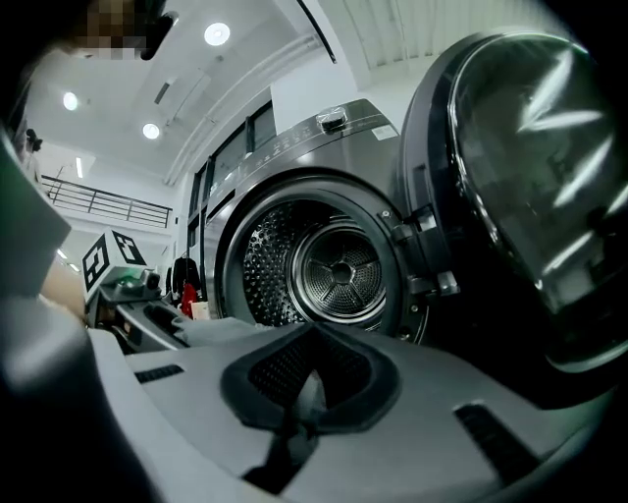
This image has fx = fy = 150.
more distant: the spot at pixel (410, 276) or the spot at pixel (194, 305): The spot at pixel (194, 305).
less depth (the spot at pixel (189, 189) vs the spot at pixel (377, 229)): The spot at pixel (377, 229).
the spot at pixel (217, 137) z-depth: 286.9 cm.
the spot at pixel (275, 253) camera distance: 69.5 cm.
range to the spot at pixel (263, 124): 263.2 cm.
